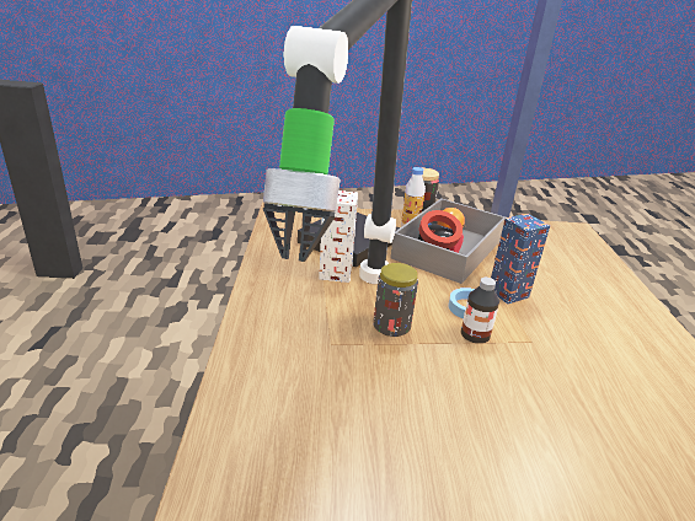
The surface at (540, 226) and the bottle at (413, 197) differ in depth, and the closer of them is the surface at (540, 226).
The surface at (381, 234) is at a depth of 1193 mm.
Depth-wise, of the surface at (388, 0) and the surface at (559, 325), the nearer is the surface at (388, 0).
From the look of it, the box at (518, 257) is 1161 mm from the camera.
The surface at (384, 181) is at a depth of 1127 mm.
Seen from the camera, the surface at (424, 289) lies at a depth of 1252 mm.
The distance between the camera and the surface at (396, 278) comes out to 1022 mm.
